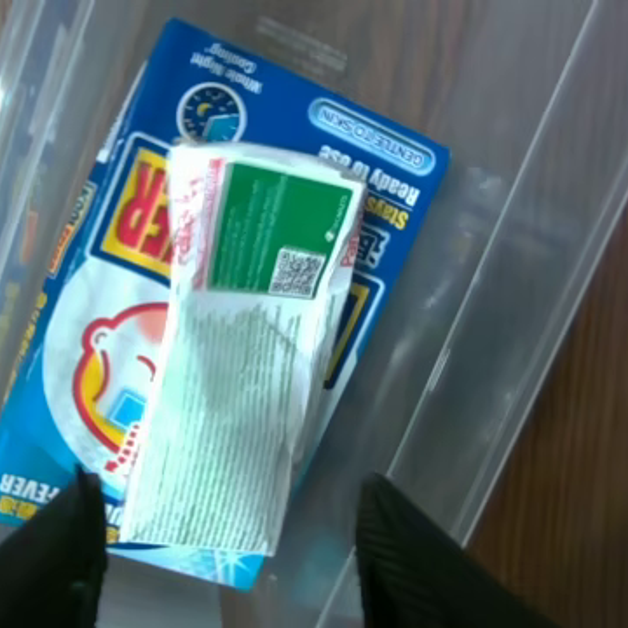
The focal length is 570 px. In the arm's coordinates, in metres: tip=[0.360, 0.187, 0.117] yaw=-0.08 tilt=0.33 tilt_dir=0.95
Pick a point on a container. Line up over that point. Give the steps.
Container: at (536, 81)
Spot straight below the gripper: (175, 353)
Gap right in the image ≈ 0.141 m
Gap up in the image ≈ 0.106 m
Image right, in the arm's axes = (cos(yaw), sin(yaw)) = (cos(-0.08), sin(-0.08)) = (0.997, -0.080)
Image up, in the arm's axes = (-sin(yaw), cos(yaw)) = (0.080, 0.997)
Move = gap right × image right + gap up × image up = 0.141 × (0.997, -0.080) + 0.106 × (0.080, 0.997) = (0.149, 0.094) m
Goal = tip + move = (0.360, 0.187) + (0.149, 0.094) = (0.509, 0.281) m
Length of the move = √(0.149² + 0.094²) = 0.176 m
Lined up before moving (within 0.02 m)? 0.176 ≥ 0.02, so no
